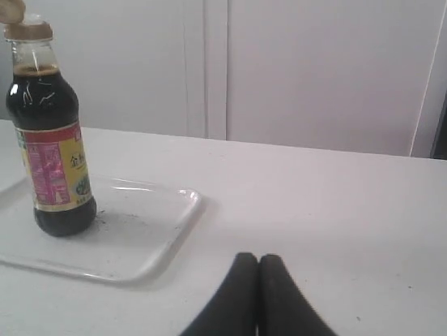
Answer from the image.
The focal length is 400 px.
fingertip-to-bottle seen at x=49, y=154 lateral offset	21.0 centimetres to the left
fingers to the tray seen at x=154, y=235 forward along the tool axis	31.5 centimetres
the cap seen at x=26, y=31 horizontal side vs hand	left
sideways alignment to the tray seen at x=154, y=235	11.7 centimetres to the left
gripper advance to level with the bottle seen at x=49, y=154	29.5 centimetres
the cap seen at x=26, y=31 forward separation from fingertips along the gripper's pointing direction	29.2 centimetres
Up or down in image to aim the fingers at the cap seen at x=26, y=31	up
